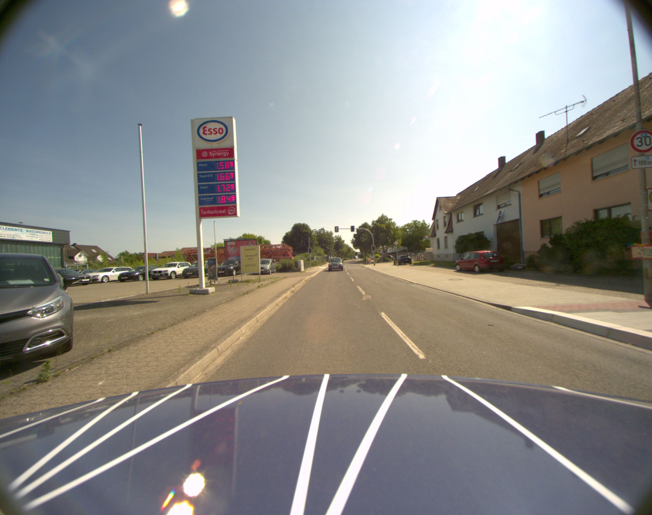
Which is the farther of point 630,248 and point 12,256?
point 12,256

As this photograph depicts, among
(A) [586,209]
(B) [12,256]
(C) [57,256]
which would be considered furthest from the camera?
(C) [57,256]

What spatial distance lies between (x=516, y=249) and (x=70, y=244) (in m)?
42.4

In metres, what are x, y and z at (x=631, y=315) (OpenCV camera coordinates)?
(6.87, 1.24, 5.16)

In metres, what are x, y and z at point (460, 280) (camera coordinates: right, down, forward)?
(7.99, 1.20, 13.71)

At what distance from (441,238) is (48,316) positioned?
39.3m

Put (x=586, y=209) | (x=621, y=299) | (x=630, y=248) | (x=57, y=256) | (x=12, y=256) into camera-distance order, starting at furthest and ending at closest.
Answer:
(x=57, y=256), (x=12, y=256), (x=586, y=209), (x=630, y=248), (x=621, y=299)

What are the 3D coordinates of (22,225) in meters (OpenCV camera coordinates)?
(-25.84, -2.93, 19.42)

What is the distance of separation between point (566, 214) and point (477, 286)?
365 inches

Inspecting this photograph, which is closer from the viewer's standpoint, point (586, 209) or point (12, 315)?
point (12, 315)

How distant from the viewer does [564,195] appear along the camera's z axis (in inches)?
565

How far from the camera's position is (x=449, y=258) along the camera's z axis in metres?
33.0

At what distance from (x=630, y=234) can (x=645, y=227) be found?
82.5 inches

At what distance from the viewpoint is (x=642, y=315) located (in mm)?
5168

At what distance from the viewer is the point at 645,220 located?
10.4m

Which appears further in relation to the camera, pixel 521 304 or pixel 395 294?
pixel 395 294

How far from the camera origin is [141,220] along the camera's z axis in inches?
363

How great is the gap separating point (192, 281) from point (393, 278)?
15962mm

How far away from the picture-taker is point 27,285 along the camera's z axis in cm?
431

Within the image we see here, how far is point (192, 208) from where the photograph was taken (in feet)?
29.9

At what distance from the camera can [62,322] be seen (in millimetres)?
3311

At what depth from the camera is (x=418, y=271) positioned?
836 inches

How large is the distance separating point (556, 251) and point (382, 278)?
33.4 feet
